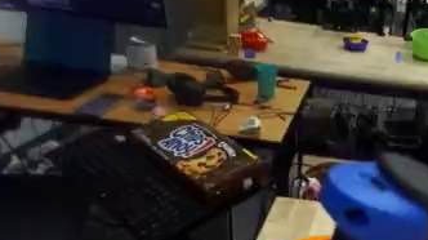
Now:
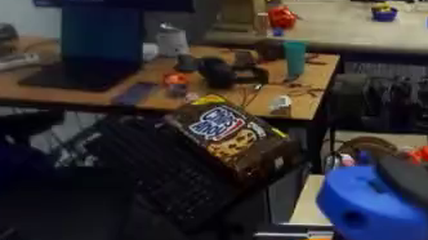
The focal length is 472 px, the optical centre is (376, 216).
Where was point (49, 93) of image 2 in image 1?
[7, 98]
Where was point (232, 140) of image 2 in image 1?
[202, 158]
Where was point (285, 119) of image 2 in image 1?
[254, 140]
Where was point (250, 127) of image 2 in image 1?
[221, 146]
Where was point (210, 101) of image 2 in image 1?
[182, 118]
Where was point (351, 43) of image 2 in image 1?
[322, 70]
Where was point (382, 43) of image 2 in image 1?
[352, 72]
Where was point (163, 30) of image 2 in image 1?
[132, 43]
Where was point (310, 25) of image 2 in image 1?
[281, 49]
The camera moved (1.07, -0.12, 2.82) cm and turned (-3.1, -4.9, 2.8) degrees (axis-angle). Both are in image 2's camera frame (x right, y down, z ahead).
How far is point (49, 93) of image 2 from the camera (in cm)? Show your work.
Match in image 1: (7, 98)
Lens distortion: small
Corrected for the turn = (7, 98) rotated by (3.1, 4.9, -2.8) degrees = (58, 95)
Shift in x = 58 - 49 = 9 px, too small to triangulate
Depth by eye ~ 147.5 cm
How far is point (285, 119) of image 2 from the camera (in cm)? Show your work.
Match in image 1: (254, 140)
Lens distortion: small
Corrected for the turn = (254, 140) rotated by (3.1, 4.9, -2.8) degrees = (291, 120)
Shift in x = 291 - 285 = 6 px, too small to triangulate
Depth by eye ~ 137.0 cm
